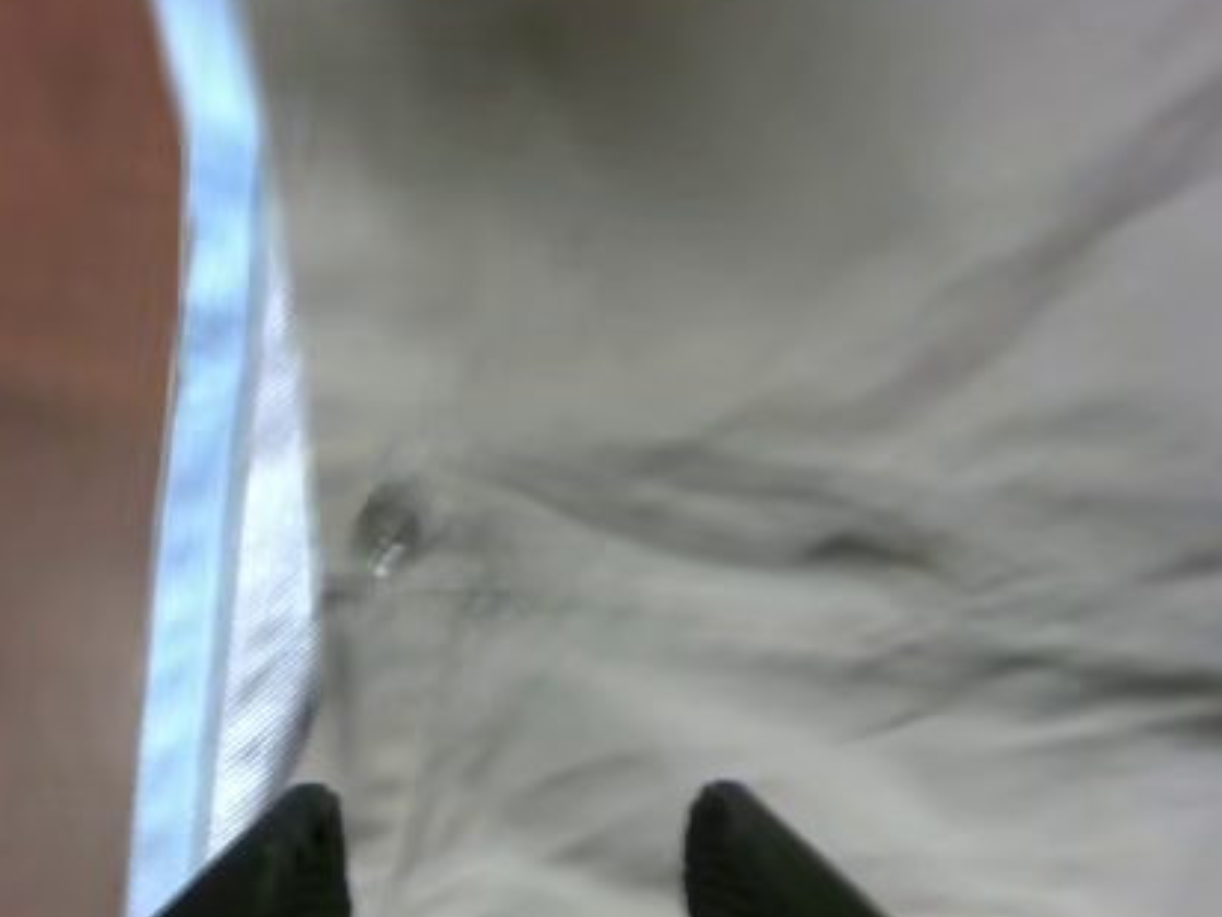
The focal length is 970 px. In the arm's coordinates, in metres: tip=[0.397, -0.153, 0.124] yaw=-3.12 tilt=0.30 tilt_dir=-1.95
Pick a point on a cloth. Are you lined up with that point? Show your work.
Cloth: pixel (876, 286)
Spot straight below the gripper: (440, 526)
Gap right in the image ≈ 0.104 m
Gap up in the image ≈ 0.059 m
Image right, in the arm's axes = (cos(yaw), sin(yaw)) = (cos(-3.12), sin(-3.12)) = (-1.000, -0.022)
Image up, in the arm's axes = (-sin(yaw), cos(yaw)) = (0.022, -1.000)
Move = gap right * image right + gap up * image up = 0.104 * (-1.000, -0.022) + 0.059 * (0.022, -1.000) = (-0.103, -0.061) m
Target = tip + move = (0.397, -0.153) + (-0.103, -0.061) = (0.294, -0.214) m
Length of the move = sqrt((-0.103)^2 + (-0.061)^2) = 0.120 m
Lined up (within 0.02 m)? 0.120 >= 0.02, so no
